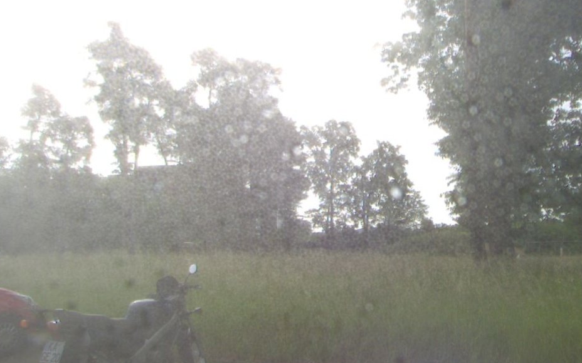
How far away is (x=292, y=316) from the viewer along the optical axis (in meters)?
7.78

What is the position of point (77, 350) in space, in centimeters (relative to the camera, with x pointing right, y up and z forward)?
(-185, -143, 544)

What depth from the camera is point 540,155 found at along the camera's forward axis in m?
23.1

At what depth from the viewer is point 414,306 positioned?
773cm

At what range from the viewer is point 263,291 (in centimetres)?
832

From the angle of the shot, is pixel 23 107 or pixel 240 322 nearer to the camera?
pixel 240 322

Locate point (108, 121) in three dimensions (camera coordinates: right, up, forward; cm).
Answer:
(-1593, 498, 5710)

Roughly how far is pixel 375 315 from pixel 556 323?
89.5 inches

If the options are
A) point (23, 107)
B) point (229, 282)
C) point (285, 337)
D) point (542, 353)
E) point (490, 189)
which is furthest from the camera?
point (23, 107)

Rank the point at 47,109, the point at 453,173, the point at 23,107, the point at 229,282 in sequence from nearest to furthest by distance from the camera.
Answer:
1. the point at 229,282
2. the point at 453,173
3. the point at 23,107
4. the point at 47,109

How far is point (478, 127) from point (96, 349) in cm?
1656

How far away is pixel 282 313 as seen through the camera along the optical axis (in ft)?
26.4

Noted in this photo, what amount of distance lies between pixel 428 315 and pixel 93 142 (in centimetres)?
7824

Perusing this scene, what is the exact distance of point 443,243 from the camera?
7400cm

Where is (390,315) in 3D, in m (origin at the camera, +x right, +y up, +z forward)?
(1.24, -1.60, 7.49)

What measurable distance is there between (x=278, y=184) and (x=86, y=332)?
51081 mm

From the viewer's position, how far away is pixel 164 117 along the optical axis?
235ft

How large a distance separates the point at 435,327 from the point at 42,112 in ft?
267

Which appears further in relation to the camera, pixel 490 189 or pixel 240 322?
pixel 490 189

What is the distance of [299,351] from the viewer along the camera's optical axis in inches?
292

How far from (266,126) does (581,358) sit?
161 feet

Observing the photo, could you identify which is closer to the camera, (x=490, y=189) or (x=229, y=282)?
(x=229, y=282)

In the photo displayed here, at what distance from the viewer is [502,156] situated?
21.1m
